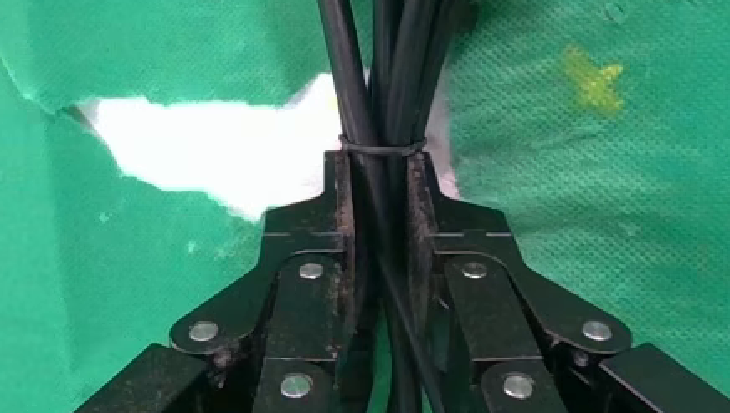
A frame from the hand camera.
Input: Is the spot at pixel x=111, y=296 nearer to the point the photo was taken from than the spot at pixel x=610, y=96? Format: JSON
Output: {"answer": false}
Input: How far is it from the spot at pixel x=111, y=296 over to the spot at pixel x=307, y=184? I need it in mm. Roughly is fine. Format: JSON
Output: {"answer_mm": 75}
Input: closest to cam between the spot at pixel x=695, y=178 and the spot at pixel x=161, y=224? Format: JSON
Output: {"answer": "spot at pixel x=695, y=178"}
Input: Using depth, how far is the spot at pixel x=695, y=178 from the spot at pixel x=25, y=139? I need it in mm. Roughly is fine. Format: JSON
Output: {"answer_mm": 188}
